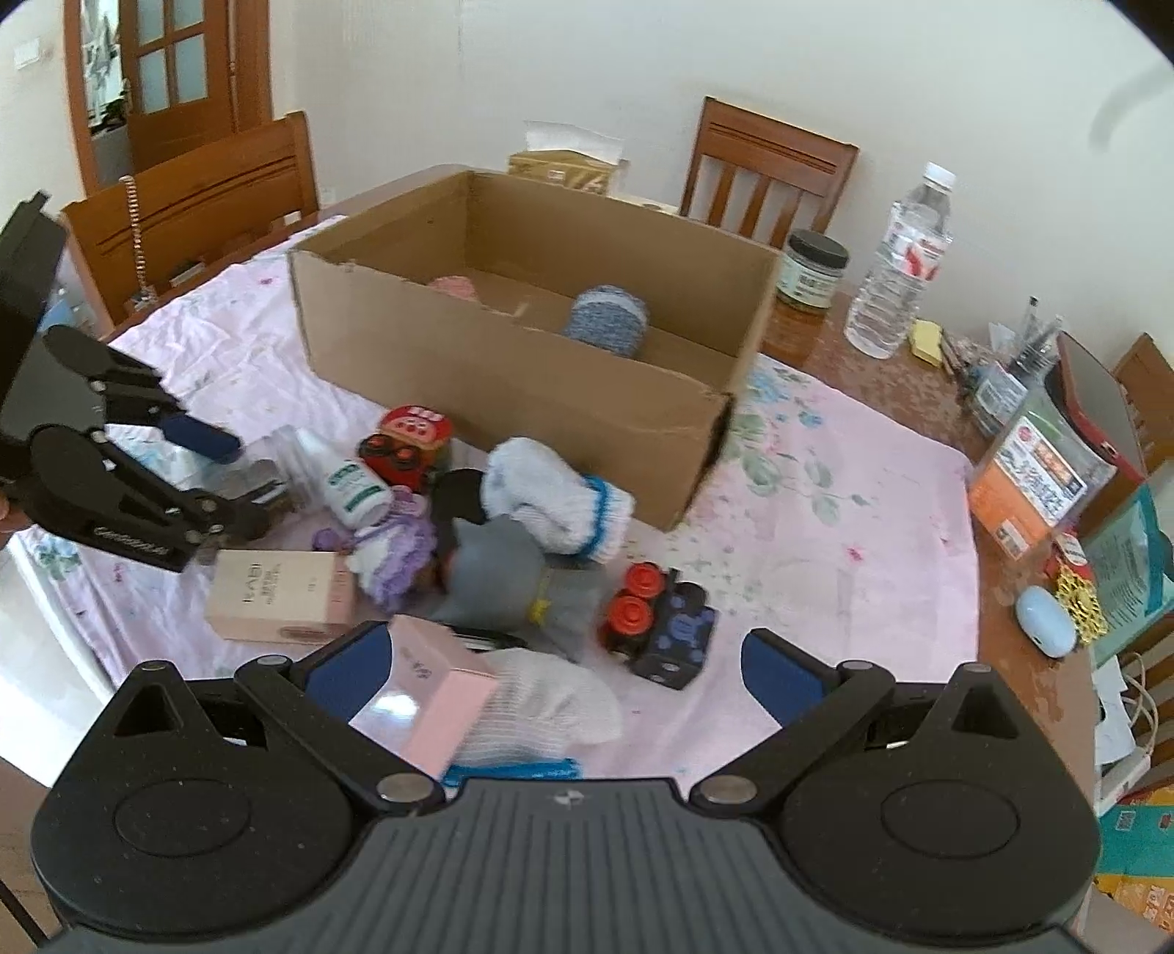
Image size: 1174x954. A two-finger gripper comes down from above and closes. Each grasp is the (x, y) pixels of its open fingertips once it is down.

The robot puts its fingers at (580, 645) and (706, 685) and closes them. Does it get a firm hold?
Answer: Yes

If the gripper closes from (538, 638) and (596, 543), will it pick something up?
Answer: No

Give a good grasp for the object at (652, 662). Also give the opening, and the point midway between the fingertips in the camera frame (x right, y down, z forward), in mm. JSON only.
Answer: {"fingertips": [[588, 602], [721, 655]], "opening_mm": 72, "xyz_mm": [43, 62, 262]}

